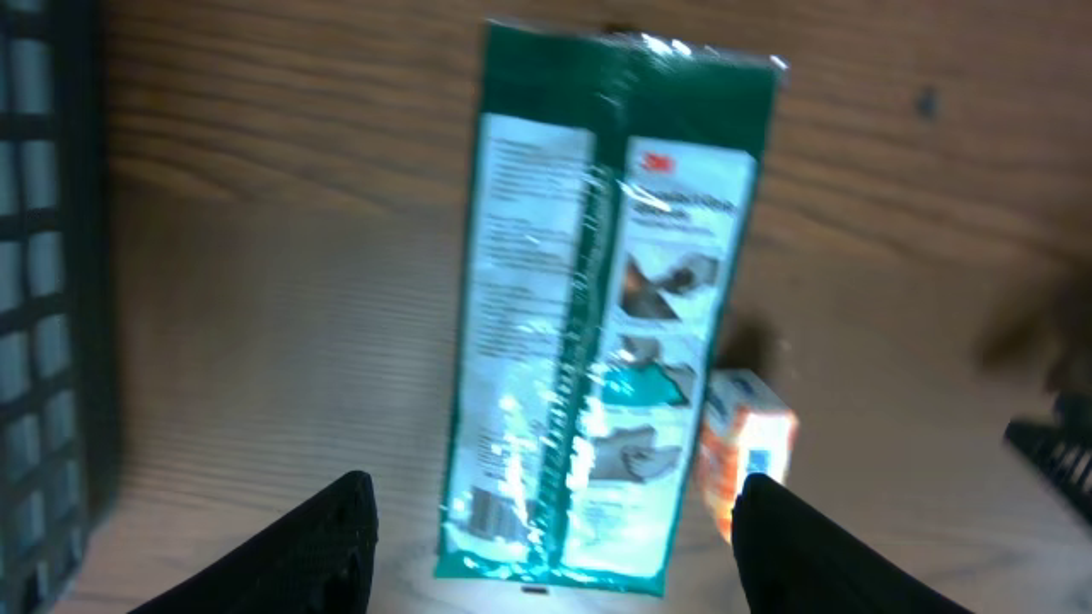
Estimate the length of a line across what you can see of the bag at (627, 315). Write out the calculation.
Real size ≈ 13.2 cm
Opposite edges: (463, 296), (717, 326)
Size in pixels = sqrt((717 - 463)^2 + (326 - 296)^2) = 256 px
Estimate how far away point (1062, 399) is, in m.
0.306
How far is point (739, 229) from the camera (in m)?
0.279
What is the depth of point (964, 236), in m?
0.289
